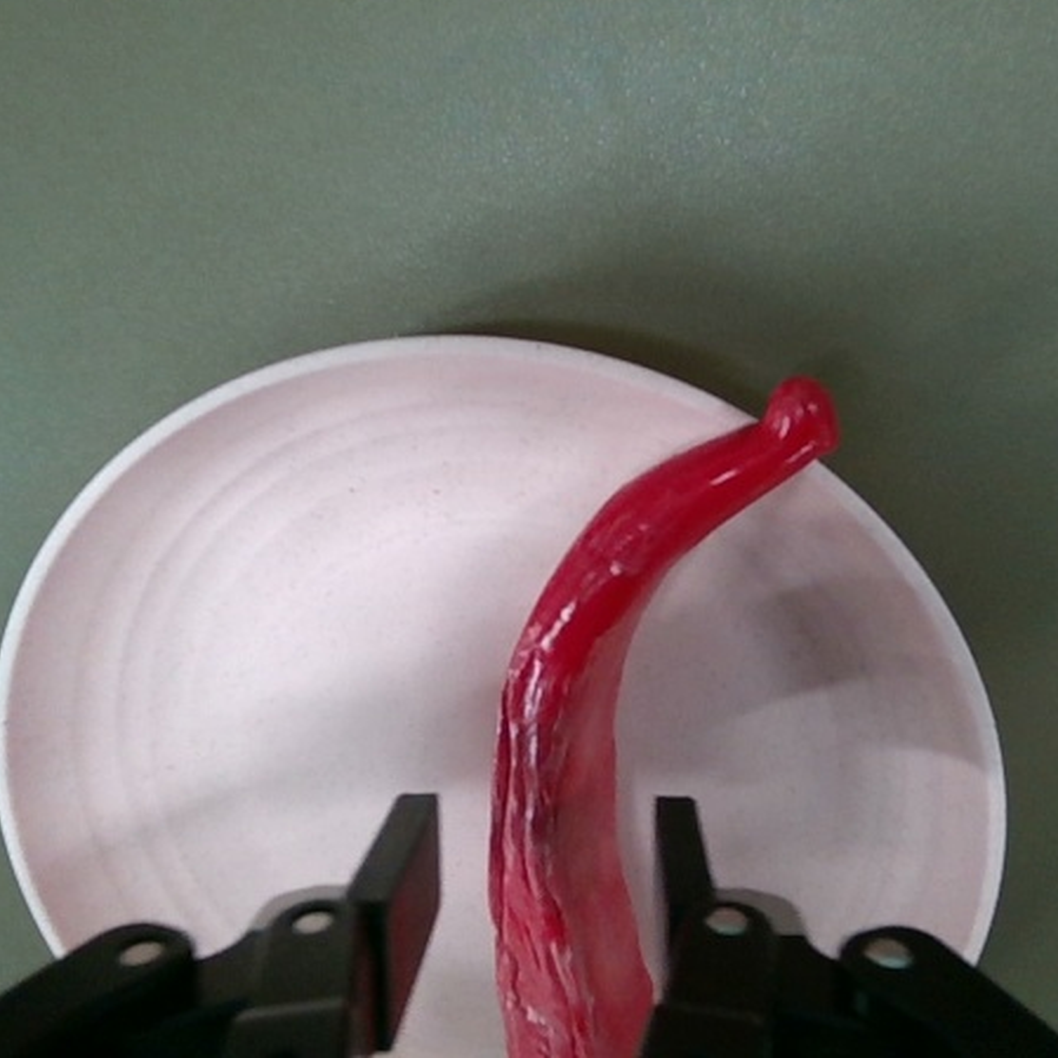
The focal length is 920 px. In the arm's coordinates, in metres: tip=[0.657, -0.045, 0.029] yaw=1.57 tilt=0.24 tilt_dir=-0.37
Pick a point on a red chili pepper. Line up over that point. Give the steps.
Red chili pepper: pixel (576, 986)
Going straight down, the gripper lands at: (543, 847)
Error right in the picture ≈ 0.005 m
Error up in the picture ≈ -0.027 m
Picture right, in the arm's axes = (cos(yaw), sin(yaw)) = (cos(1.57), sin(1.57)) = (0.001, 1.000)
Picture up, in the arm's axes = (-sin(yaw), cos(yaw)) = (-1.000, 0.001)
Move = error right × picture right + error up × picture up = 0.005 × (0.001, 1.000) + (-0.027) × (-1.000, 0.001) = (0.027, 0.005) m
Goal = tip + move = (0.657, -0.045) + (0.027, 0.005) = (0.684, -0.040) m
Length of the move = √(0.027² + 0.005²) = 0.027 m
Already lined up (within 0.02 m)? 0.027 ≥ 0.02, so no
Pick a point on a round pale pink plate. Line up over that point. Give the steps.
Round pale pink plate: pixel (267, 620)
Going straight down, the gripper lands at: (543, 847)
Error right in the picture ≈ -0.061 m
Error up in the picture ≈ 0.029 m
Picture right, in the arm's axes = (cos(yaw), sin(yaw)) = (cos(1.57), sin(1.57)) = (0.001, 1.000)
Picture up, in the arm's axes = (-sin(yaw), cos(yaw)) = (-1.000, 0.001)
Move = error right × picture right + error up × picture up = -0.061 × (0.001, 1.000) + 0.029 × (-1.000, 0.001) = (-0.029, -0.061) m
Goal = tip + move = (0.657, -0.045) + (-0.029, -0.061) = (0.628, -0.106) m
Length of the move = √((-0.029)² + (-0.061)²) = 0.068 m
Already lined up (within 0.02 m)? 0.068 ≥ 0.02, so no
